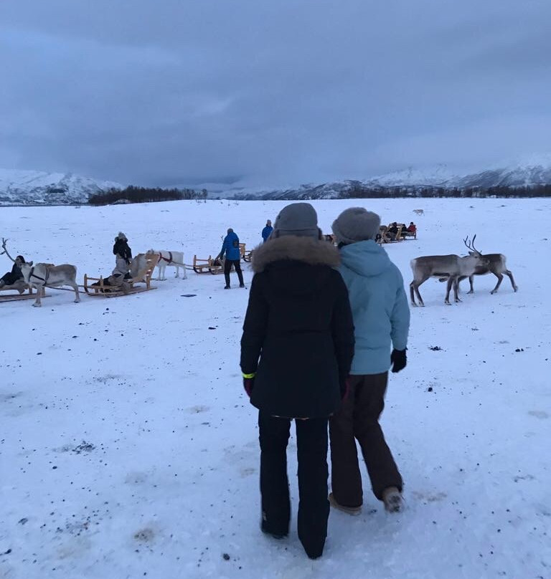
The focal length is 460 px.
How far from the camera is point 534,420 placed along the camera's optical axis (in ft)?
13.4

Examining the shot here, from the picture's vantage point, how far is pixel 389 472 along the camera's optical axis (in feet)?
9.48

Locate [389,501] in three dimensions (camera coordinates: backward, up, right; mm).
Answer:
(-2850, -1320, 705)

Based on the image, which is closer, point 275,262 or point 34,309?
point 275,262

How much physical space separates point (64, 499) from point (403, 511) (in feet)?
7.38

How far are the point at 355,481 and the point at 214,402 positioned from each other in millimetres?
2259

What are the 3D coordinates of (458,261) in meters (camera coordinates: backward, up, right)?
(-10.11, 0.61, 4.03)

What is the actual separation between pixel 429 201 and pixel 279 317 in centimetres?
4397

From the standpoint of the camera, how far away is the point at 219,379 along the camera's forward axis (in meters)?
5.53

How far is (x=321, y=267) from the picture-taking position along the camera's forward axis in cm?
234

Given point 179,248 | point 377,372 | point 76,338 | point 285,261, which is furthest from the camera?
point 179,248

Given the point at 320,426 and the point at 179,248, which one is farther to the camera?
the point at 179,248

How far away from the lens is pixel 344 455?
9.34ft

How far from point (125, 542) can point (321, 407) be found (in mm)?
1444

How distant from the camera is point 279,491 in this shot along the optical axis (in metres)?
2.62

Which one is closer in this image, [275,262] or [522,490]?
[275,262]

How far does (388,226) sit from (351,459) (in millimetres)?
22345

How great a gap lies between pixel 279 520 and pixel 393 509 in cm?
75

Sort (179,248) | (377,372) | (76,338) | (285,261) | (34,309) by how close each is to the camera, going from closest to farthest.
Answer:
(285,261) → (377,372) → (76,338) → (34,309) → (179,248)

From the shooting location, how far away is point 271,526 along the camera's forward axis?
265cm

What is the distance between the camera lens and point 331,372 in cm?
243

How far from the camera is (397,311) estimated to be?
9.37 ft

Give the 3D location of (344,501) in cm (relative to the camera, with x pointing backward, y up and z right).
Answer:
(-289, -133, 43)
